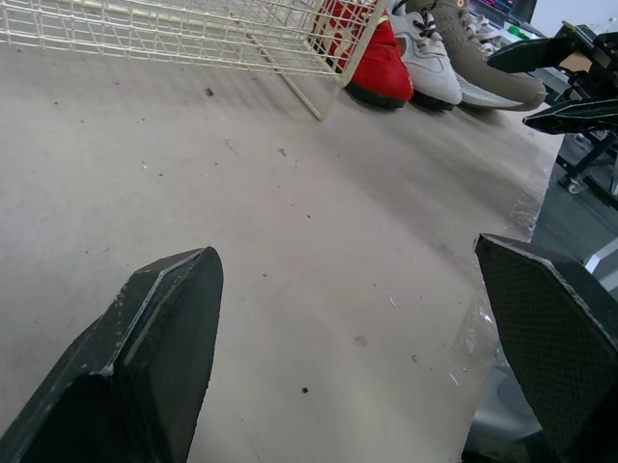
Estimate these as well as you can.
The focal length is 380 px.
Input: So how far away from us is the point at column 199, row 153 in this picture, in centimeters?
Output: 22.0 centimeters.
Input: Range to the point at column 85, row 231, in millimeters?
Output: 156 millimeters.
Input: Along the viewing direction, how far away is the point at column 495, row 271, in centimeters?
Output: 9.2 centimeters.
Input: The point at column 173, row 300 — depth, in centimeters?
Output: 6.9 centimeters.
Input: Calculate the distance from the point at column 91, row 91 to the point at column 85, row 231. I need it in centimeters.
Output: 11.0 centimeters.
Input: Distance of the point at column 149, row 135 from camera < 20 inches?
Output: Yes.
